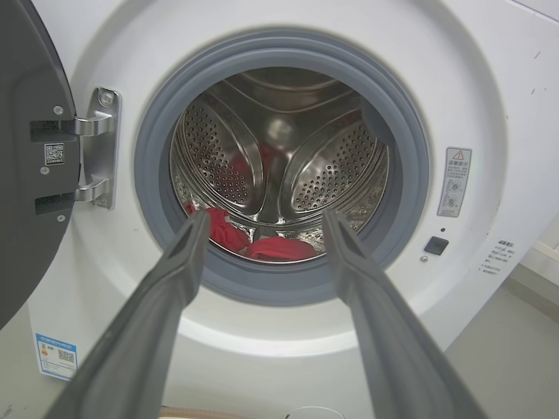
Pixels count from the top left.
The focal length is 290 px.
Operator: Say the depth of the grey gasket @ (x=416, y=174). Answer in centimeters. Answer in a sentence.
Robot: The distance from the camera to the grey gasket @ (x=416, y=174) is 31.6 centimetres.
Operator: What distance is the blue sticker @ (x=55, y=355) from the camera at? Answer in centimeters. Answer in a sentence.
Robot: The distance between the lens and the blue sticker @ (x=55, y=355) is 45.5 centimetres.
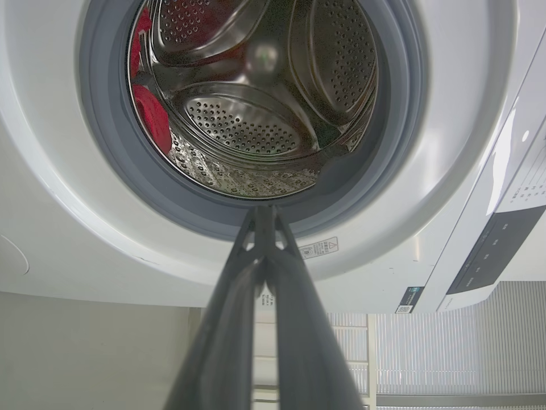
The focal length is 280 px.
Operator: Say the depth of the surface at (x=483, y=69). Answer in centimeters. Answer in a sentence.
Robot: The distance from the camera to the surface at (x=483, y=69) is 24.5 centimetres.
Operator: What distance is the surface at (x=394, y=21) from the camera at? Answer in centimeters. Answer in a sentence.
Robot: The distance between the lens and the surface at (x=394, y=21) is 23.1 centimetres.
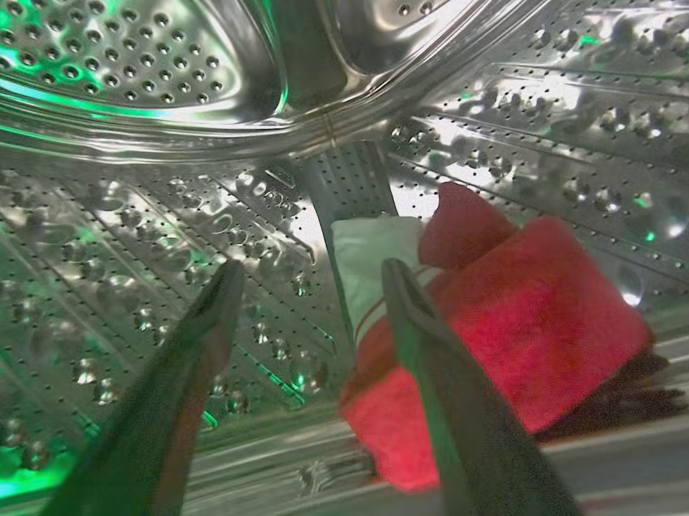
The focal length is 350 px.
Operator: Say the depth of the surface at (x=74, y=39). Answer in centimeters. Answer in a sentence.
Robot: The distance from the camera to the surface at (x=74, y=39) is 21.8 centimetres.
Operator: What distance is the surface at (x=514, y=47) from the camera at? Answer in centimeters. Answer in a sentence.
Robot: The distance between the lens and the surface at (x=514, y=47) is 27.2 centimetres.
